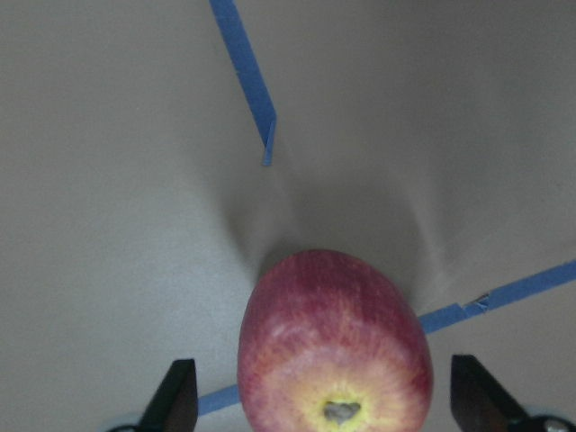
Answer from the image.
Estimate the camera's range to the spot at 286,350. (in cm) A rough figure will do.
14cm.
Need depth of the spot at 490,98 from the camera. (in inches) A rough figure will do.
7in.
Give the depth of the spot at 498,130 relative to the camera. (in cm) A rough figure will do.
18cm.
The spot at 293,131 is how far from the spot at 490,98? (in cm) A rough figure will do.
9cm.
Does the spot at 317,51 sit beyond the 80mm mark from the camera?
Yes.
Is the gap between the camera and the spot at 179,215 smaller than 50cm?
Yes.
